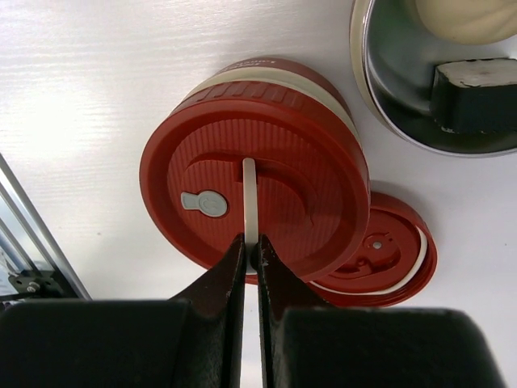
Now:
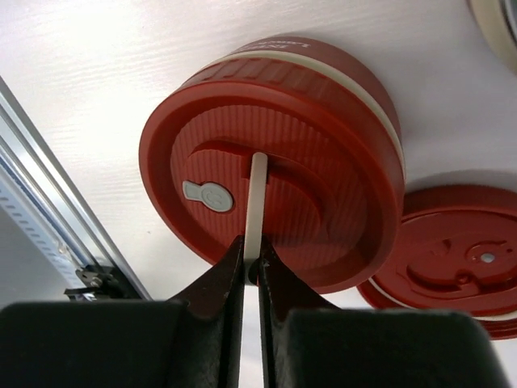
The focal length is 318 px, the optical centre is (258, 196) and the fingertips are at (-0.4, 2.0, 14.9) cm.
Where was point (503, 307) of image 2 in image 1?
[387, 283]
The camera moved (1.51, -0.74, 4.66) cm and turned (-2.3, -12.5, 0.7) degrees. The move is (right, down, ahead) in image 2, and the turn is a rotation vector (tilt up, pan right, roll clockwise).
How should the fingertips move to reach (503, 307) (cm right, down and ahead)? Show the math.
Match in image 1: (387, 283)
Lens distortion: small
With the camera's turn undone = (387, 283) rotated by (2.3, 12.5, -0.7) degrees = (476, 277)
Disparity in y = 277 - 307 = -30 px
Pixels from centre = 277 - 196 = 81 px
Depth = (focal length * move down - pixels from centre * move ahead) / disparity = (318 * (-0.74) - 81 * 4.66) / (-30) = (-235.32 - 377.46) / (-30) = -612.78 / (-30) = 20.4 cm
Right of the camera: about 16.0 cm
Down from the camera: about 7.2 cm
From the fingertips = (right, down, depth) - fingertips = (16.0, 7.2, 20.4) - (-0.4, 2.0, 14.9) = (16.4, 5.2, 5.5) cm
Is that point where the fingertips would close? no
